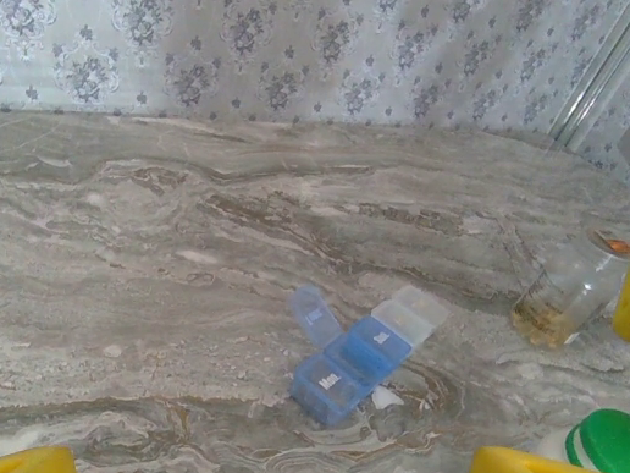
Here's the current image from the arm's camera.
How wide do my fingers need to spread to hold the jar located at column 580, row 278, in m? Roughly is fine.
0.05 m

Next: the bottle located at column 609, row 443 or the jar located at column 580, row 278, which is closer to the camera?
It looks like the bottle is nearer.

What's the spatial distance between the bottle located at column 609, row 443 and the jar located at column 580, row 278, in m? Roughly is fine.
About 0.19 m.

